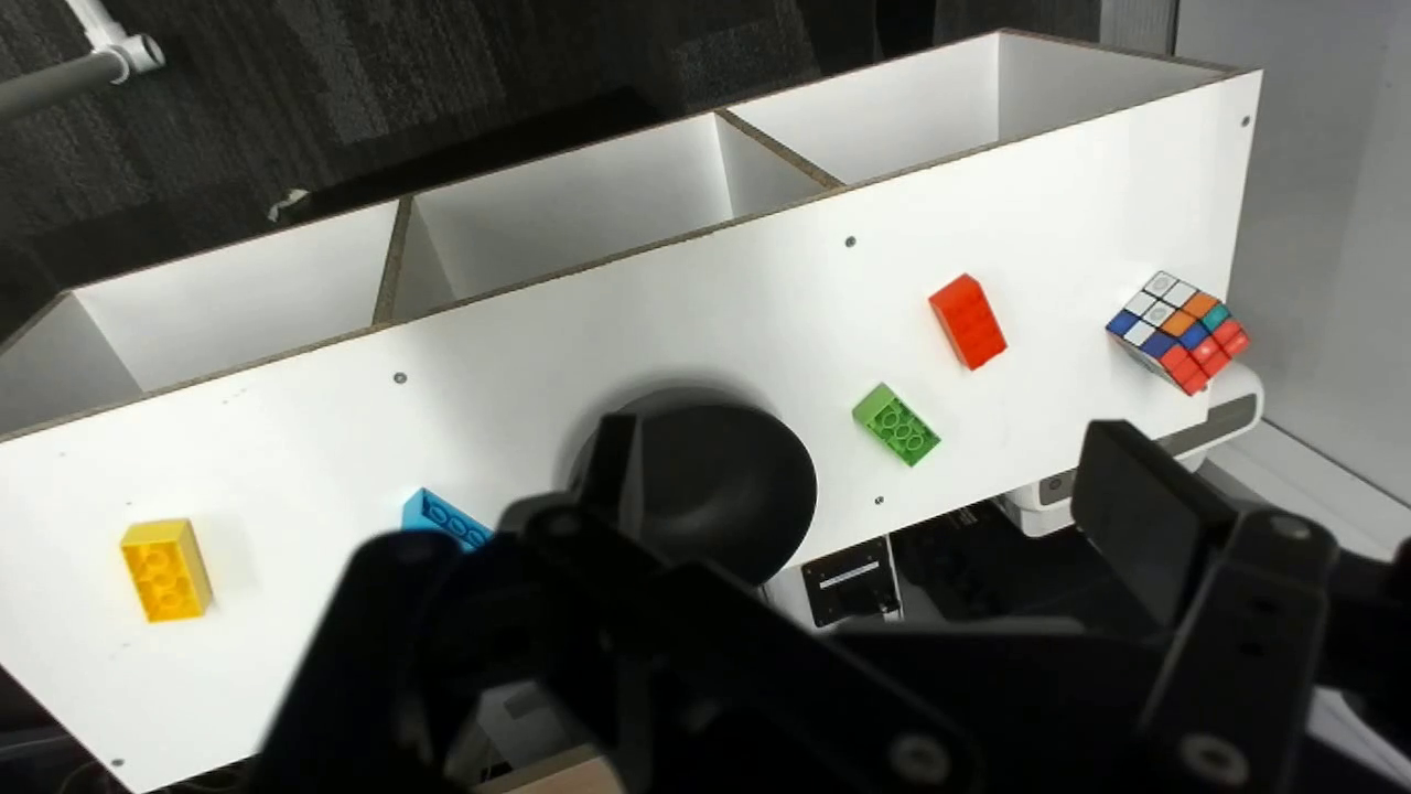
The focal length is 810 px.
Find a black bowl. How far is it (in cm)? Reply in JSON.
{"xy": [765, 462], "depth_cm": 54.5}
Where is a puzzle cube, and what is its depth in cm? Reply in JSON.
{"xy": [1178, 331], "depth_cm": 59.2}
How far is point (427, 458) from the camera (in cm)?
51.7
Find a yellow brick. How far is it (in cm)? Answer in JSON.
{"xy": [165, 569], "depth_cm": 49.0}
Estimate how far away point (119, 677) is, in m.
0.533
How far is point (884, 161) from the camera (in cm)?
81.0
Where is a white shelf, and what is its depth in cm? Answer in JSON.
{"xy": [660, 310], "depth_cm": 52.1}
